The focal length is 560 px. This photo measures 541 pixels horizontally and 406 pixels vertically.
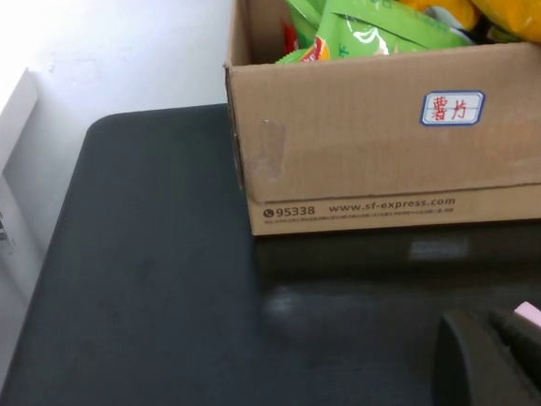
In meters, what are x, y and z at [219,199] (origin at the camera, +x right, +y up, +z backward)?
(-0.042, 0.003, -0.473)

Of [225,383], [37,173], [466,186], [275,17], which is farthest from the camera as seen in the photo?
[37,173]

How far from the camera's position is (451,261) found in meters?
0.404

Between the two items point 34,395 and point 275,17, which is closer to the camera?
point 34,395

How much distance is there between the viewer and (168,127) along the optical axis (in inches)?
22.32

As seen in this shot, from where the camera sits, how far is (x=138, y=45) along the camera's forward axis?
1.821 ft

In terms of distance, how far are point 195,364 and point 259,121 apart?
0.156 m

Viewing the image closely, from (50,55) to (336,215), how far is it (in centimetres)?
33.3

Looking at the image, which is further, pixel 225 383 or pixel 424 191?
pixel 424 191

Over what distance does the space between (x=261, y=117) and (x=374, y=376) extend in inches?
6.68

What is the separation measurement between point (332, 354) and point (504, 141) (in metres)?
0.180

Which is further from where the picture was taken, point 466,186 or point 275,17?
point 275,17

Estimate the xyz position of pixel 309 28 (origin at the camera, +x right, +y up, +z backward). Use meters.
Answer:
(0.027, 0.122, -0.399)

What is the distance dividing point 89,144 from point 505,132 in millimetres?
376

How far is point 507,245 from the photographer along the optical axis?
41.4 cm

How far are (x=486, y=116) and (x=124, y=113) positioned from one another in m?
0.373

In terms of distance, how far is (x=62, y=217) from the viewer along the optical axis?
0.470m

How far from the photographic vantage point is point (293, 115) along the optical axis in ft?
1.151

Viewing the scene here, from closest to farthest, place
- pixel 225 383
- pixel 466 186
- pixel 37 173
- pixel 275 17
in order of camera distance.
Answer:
pixel 225 383, pixel 466 186, pixel 275 17, pixel 37 173

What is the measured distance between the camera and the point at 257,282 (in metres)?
0.398

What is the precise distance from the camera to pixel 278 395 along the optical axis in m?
0.330

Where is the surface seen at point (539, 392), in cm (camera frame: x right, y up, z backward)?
(3.9, -2.8, -8.3)

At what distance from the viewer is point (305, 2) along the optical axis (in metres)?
0.391
